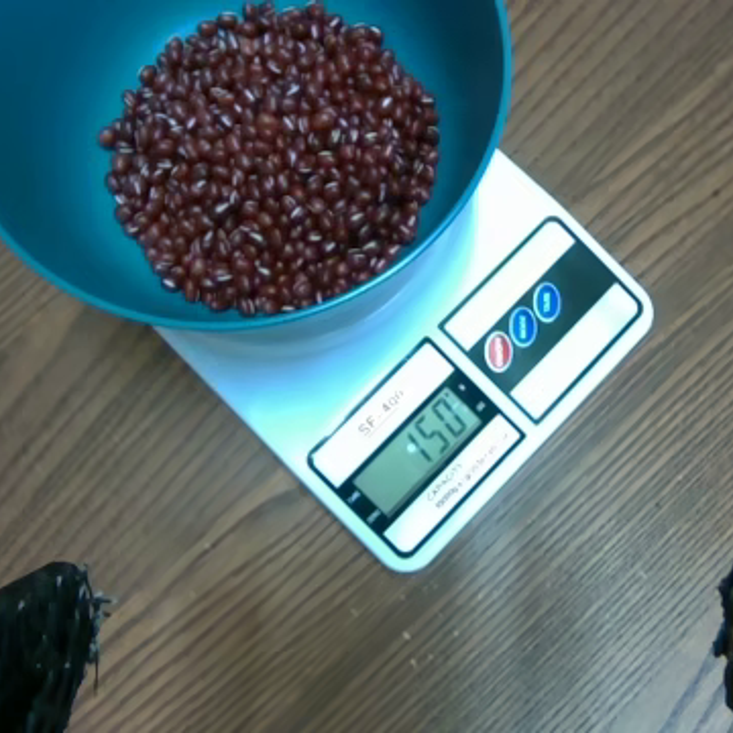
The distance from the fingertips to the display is 0.164 m.
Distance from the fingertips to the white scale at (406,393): 0.165 m.
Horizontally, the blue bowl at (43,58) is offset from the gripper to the left.
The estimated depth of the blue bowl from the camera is 0.225 m.
